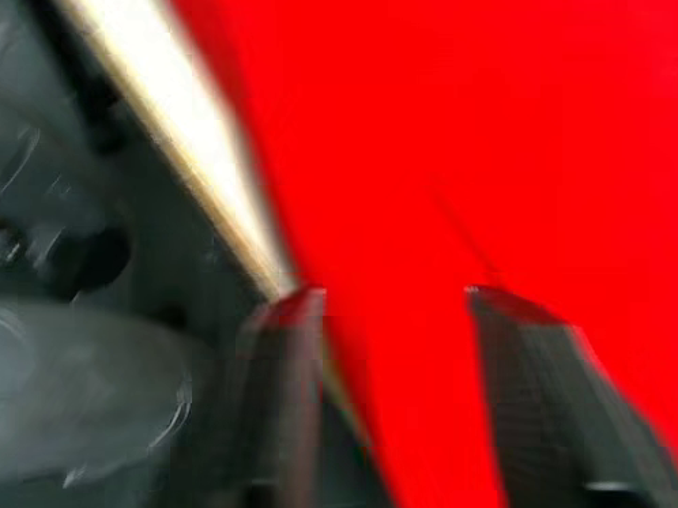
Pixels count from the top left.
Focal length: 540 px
(1) How far back from the lens is the spot at pixel [253, 436]?
Solution: 6.2 centimetres
(2) How far back from the lens is the spot at pixel [8, 467]?
Solution: 27.0 centimetres
(3) How far back from the lens is the spot at pixel [195, 367]?
Solution: 38.5 centimetres
